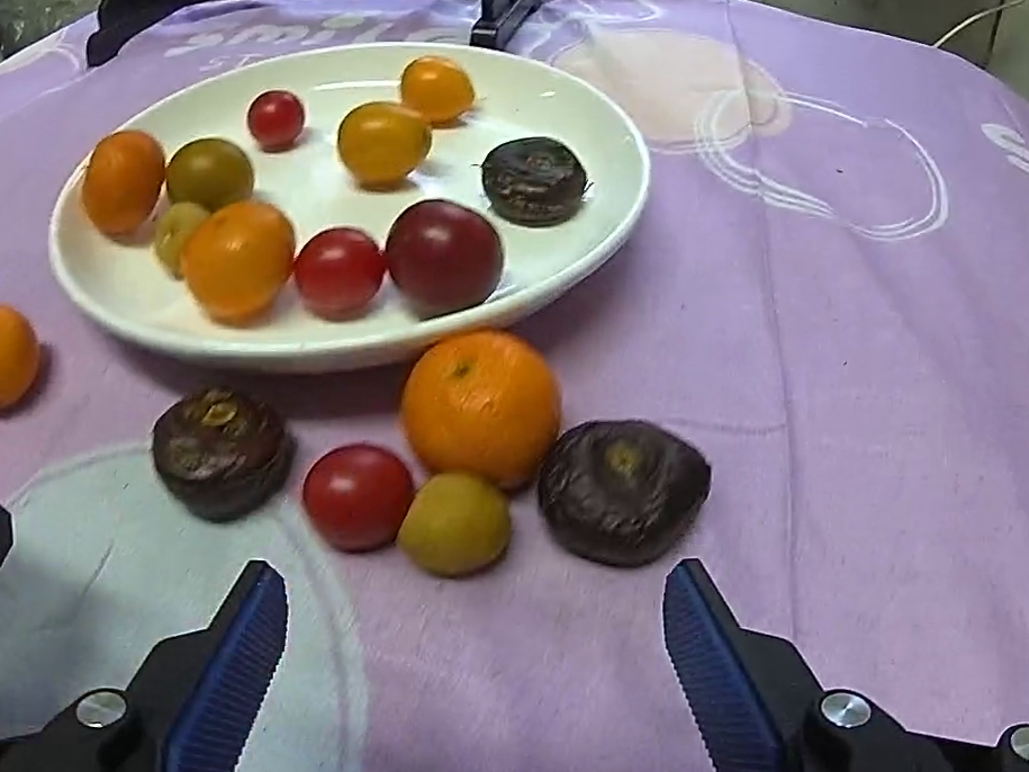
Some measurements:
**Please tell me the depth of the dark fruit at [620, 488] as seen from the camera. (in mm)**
179

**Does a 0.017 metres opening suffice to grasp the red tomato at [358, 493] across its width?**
Nope.

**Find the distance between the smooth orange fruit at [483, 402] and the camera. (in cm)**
18.2

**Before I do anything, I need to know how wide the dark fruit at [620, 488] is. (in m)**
0.042

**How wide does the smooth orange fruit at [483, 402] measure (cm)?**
4.4

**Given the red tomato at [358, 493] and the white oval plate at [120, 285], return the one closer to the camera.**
red tomato

